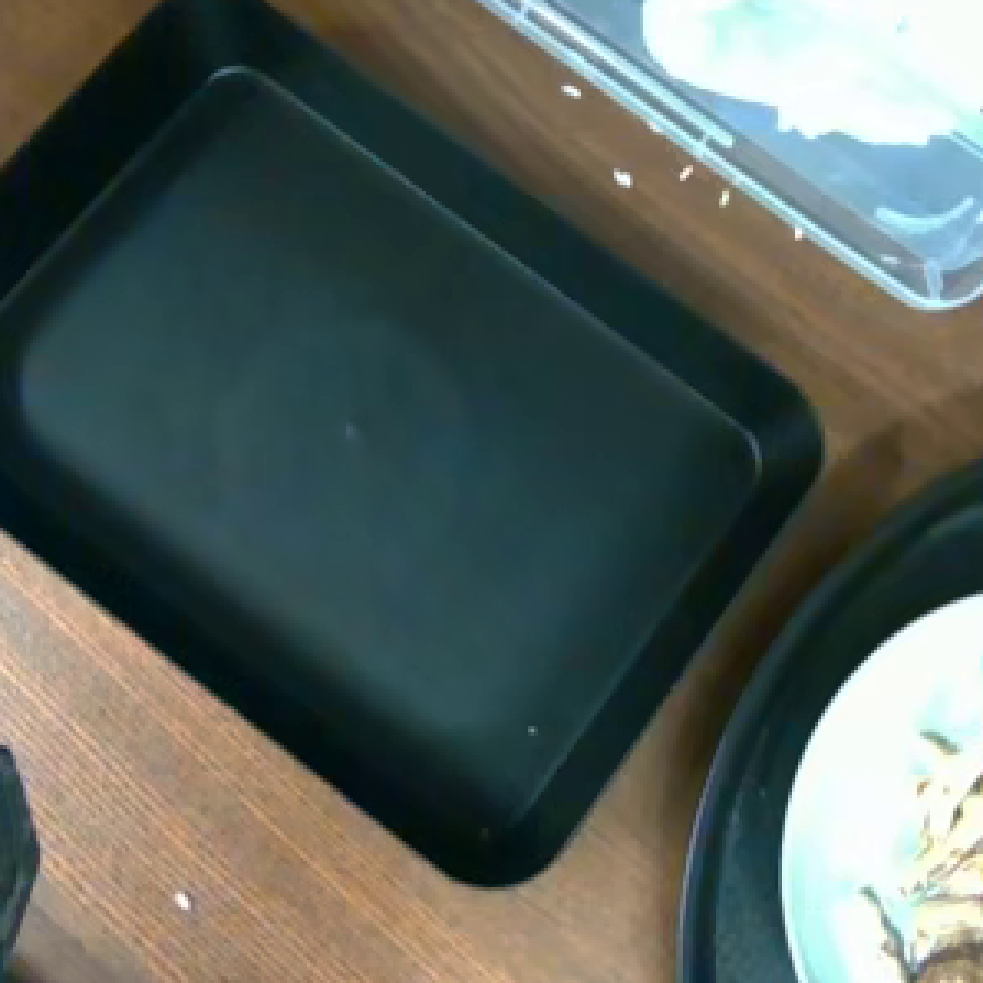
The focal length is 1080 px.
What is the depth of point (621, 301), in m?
0.380
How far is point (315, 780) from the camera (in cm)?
34.9
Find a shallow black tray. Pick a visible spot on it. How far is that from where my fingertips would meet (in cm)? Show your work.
Where the fingertips would meet: at (550, 800), depth ≈ 9.5 cm
Shallow black tray: at (400, 463), depth ≈ 37.4 cm
Ahead = object depth - fingertip depth = 37.4 - 9.5 = 27.9 cm
Right of the fingertips ≈ -5.5 cm
Down from the fingertips ≈ -1.9 cm
Total distance = √(ahead² + right² + down²) = √(27.9² + (-5.5)² + (-1.9)²) = 28.5 cm
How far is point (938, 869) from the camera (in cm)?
35.2
